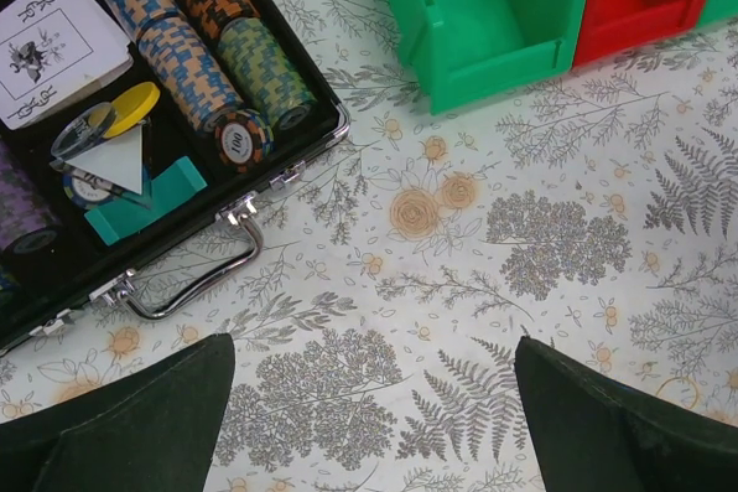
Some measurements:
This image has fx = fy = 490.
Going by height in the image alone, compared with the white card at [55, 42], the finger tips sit lower.
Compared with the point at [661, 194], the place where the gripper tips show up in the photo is lower.
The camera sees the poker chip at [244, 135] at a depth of 32.9 centimetres.
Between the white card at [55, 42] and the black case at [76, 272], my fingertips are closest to the black case.
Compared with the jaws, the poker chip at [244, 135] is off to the left.
